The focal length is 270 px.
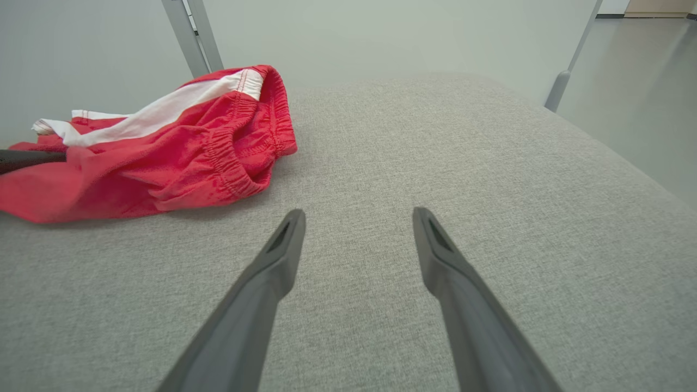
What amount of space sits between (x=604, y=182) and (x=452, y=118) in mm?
156

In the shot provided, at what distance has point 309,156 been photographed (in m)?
0.257

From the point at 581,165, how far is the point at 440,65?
1.864 ft

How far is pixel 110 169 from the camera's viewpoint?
18.7cm

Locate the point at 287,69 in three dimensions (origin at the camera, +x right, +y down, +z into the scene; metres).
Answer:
(-0.152, -0.310, 0.662)

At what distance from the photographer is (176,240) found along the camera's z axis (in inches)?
7.48

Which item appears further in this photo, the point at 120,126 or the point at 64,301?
the point at 120,126

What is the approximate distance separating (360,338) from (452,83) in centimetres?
38.5

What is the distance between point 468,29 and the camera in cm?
67.2

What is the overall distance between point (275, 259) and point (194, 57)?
2.324 ft

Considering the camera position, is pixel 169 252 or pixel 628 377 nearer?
pixel 628 377

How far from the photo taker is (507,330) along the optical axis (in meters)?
0.062

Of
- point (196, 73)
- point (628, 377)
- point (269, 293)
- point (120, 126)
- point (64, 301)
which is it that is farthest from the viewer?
point (196, 73)

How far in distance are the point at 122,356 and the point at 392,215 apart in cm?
18.5

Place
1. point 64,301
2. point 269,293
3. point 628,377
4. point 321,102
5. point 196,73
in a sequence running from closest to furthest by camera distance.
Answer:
point 269,293 → point 628,377 → point 64,301 → point 321,102 → point 196,73

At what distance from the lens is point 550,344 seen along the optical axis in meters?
0.146

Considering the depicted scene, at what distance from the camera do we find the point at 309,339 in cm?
14.9

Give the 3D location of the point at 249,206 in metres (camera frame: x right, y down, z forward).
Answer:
(-0.078, 0.009, 0.212)

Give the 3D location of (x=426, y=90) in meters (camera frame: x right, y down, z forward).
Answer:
(0.109, -0.147, 0.377)

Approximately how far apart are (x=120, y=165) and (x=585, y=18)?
3.466 ft

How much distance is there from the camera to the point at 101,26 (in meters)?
0.534

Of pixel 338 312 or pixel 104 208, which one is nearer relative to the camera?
pixel 338 312

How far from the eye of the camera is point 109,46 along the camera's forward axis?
1.837 ft
